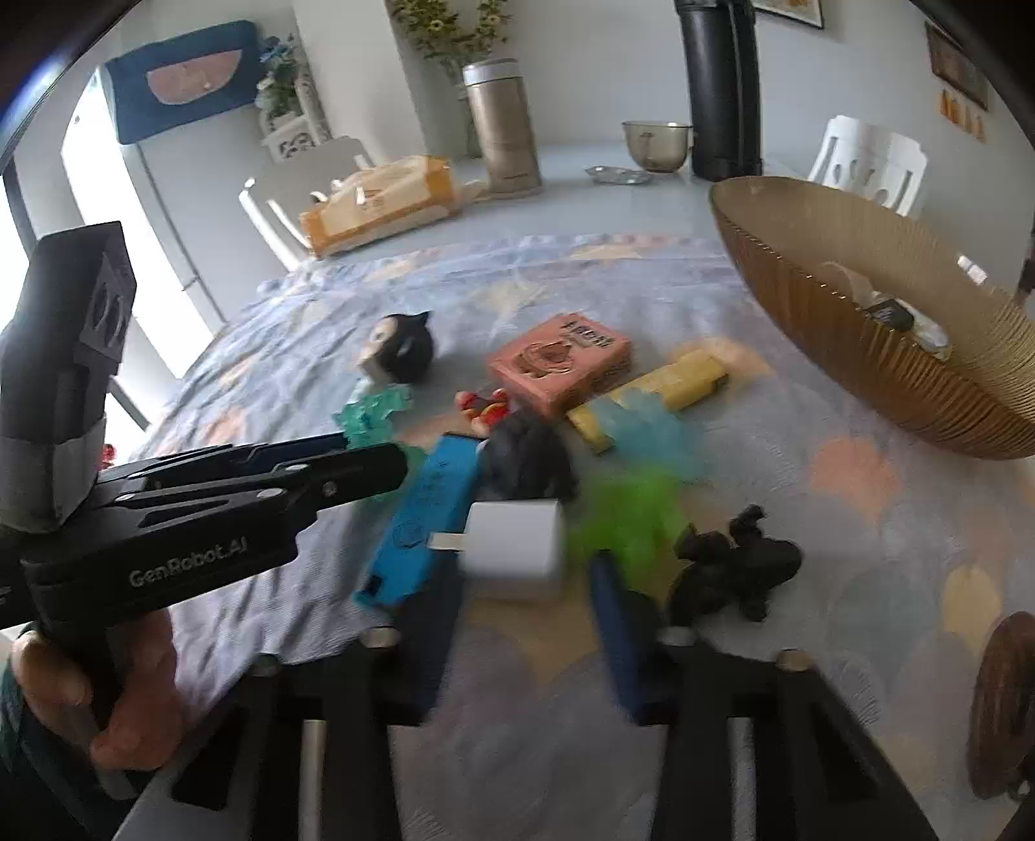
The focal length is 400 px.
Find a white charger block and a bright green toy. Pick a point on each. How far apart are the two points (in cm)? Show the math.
White charger block: pixel (512, 544), depth ≈ 11.5 cm
Bright green toy: pixel (634, 518), depth ≈ 12.5 cm
Difference in the image plane ≈ 4.0 cm
Depth difference = 12.5 - 11.5 = 1.0 cm
Distance = √(difference in the image plane² + depth difference²) = √(4.0² + 1.0²) = 4.1 cm
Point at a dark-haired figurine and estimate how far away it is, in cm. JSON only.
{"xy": [742, 570], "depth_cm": 10.3}
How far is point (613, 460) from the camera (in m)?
0.16
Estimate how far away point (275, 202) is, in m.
0.48
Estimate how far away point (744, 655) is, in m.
0.10
